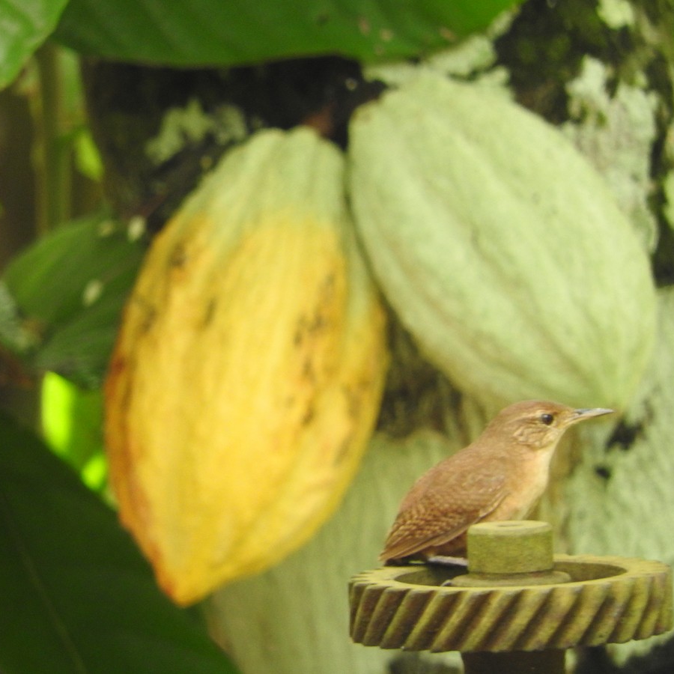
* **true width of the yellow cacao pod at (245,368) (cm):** 10.8
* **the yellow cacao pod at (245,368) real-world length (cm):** 19.6
